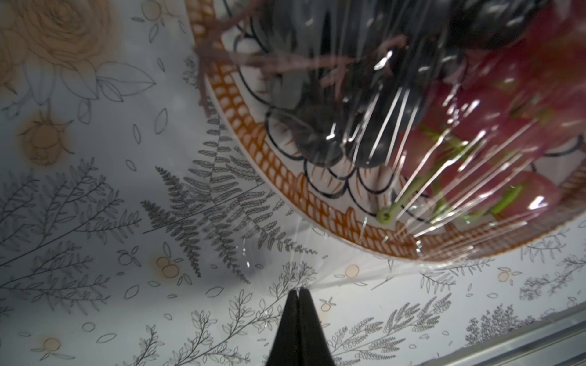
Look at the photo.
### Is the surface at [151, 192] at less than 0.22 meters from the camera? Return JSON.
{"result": true}

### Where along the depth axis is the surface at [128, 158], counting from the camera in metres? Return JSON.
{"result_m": 0.104}

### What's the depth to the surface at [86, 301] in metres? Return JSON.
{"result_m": 0.115}

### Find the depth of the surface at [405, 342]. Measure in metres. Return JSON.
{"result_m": 0.141}

